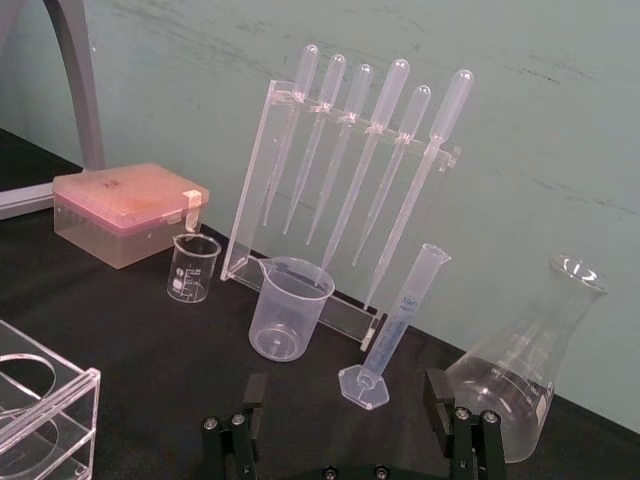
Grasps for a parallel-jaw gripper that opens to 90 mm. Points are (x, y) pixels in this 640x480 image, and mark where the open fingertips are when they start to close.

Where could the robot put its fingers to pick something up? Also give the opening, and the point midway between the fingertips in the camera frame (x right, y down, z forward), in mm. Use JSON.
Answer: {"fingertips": [[243, 296], [321, 344]], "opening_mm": 73, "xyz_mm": [-33, 56, 303]}

